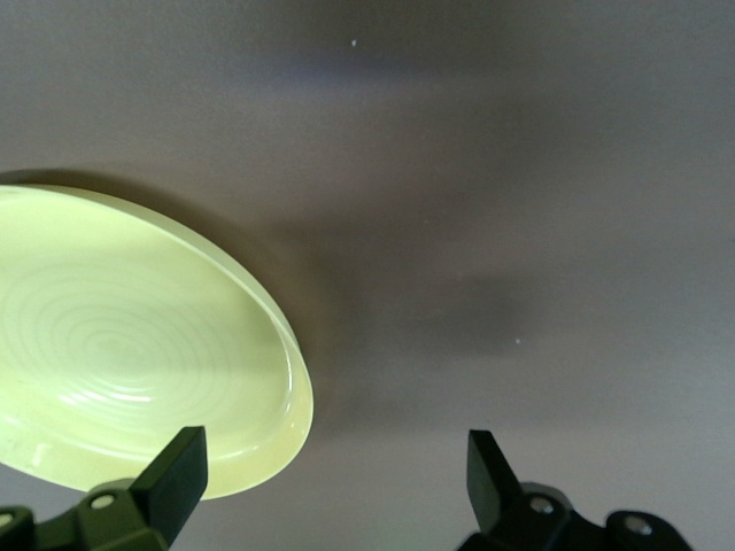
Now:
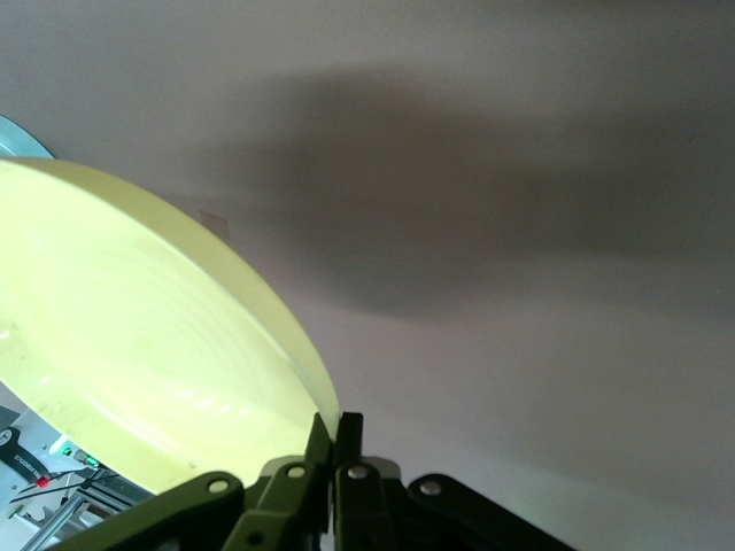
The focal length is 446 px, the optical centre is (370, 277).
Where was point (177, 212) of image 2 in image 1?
moved
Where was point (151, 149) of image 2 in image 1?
out of view
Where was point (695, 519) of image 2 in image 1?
out of view
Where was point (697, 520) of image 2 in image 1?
out of view
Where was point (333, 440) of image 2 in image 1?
on the gripper
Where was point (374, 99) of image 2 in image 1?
out of view
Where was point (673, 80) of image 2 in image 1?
out of view
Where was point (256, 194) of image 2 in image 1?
out of view
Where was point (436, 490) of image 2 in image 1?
on the gripper
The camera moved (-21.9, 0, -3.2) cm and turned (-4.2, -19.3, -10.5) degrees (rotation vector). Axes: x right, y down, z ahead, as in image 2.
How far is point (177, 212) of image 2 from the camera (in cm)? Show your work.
Same point in image 1: it moved, so can't triangulate
Depth by eye ≈ 12.2 cm
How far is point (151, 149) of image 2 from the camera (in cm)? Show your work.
Same point in image 1: out of view, so can't triangulate
Depth by eye ≈ 37.9 cm
